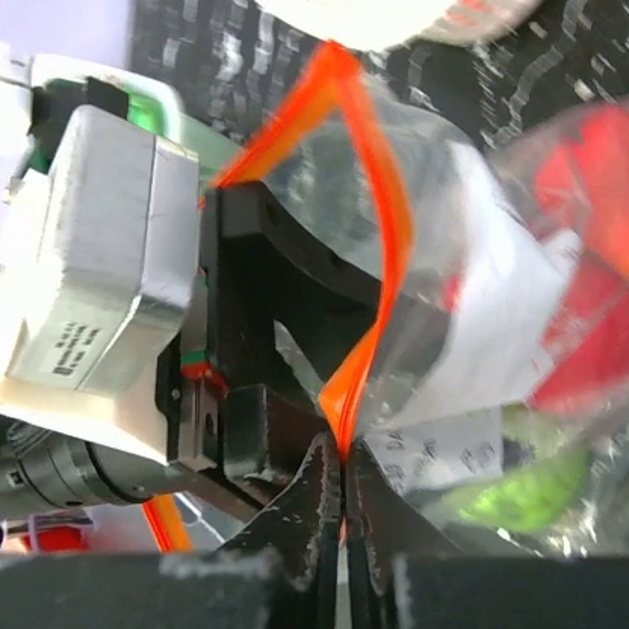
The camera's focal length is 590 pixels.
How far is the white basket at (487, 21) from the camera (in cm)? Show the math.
Physical size: about 12.8 cm
Opposite edges: (292, 25), (516, 25)
Size in the image = 516 - 292 = 224 px
Depth = focal length * physical size / size in the image = 590 * 12.8 / 224 = 33.7 cm
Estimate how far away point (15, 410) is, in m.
0.127
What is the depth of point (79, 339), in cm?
11.6
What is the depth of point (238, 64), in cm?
53.7
